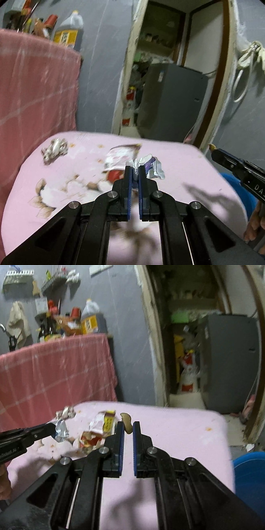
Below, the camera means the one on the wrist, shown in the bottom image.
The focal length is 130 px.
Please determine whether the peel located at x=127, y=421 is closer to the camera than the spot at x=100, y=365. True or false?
true
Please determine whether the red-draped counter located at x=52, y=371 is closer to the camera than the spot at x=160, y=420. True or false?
false
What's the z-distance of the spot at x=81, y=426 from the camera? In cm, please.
28.9cm
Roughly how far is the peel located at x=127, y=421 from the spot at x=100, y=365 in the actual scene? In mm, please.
490mm
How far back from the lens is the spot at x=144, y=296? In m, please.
0.479m
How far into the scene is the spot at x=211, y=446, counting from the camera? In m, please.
0.169m
